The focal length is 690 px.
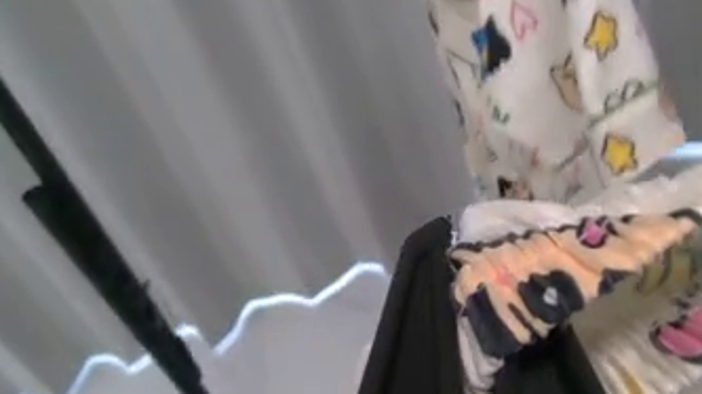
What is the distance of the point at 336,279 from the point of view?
149.3cm

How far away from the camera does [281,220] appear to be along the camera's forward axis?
1.396 metres

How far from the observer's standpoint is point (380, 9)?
1.184 meters

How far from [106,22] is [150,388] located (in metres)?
0.734

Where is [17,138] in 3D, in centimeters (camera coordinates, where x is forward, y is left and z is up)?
(59.2, 27.5, 4.7)

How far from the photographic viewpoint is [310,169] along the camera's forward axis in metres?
1.345

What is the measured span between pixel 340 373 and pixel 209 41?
2.120 feet

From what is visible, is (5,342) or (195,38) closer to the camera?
(195,38)

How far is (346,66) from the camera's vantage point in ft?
4.038

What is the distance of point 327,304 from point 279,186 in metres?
0.284

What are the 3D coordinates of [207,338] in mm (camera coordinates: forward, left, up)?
(1462, 304, -304)

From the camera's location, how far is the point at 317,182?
1.363 m

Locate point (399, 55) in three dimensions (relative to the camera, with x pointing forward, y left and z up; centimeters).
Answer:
(123.3, -8.8, 24.6)

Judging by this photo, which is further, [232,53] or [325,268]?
[325,268]

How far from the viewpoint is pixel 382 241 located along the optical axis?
1446 mm

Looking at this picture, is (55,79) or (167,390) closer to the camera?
(55,79)

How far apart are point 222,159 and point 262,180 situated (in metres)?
0.087

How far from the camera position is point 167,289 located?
55.61 inches

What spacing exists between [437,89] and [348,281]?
462mm

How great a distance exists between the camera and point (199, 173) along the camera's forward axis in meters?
1.313

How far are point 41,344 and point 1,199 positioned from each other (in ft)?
1.142
